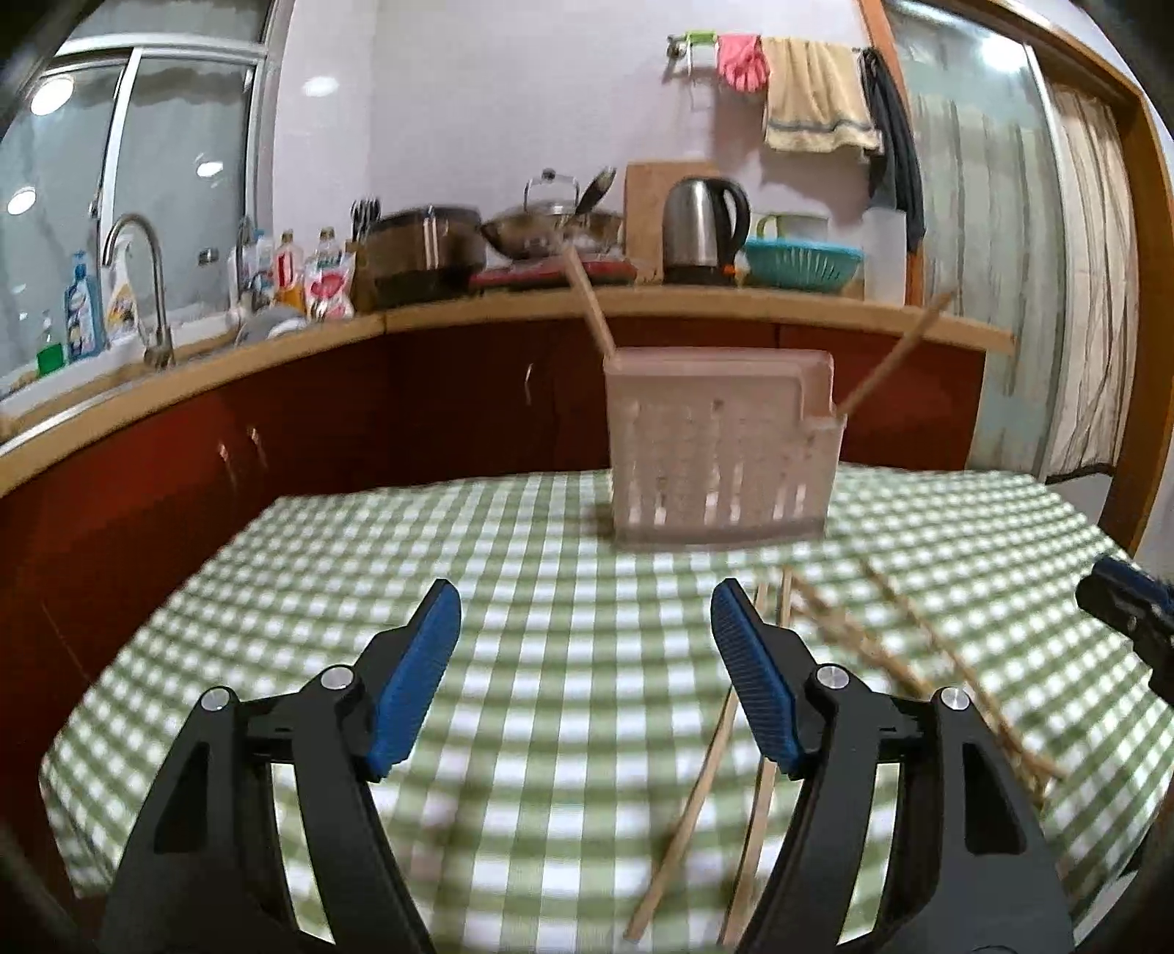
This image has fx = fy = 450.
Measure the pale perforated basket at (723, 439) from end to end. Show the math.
Real span ≈ 15.3 cm
Edge pixels: (724, 349), (724, 544)
Apparent span = 544 - 349 = 195 px
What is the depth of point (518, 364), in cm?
75.7
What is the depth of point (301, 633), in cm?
26.2
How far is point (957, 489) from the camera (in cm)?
39.5
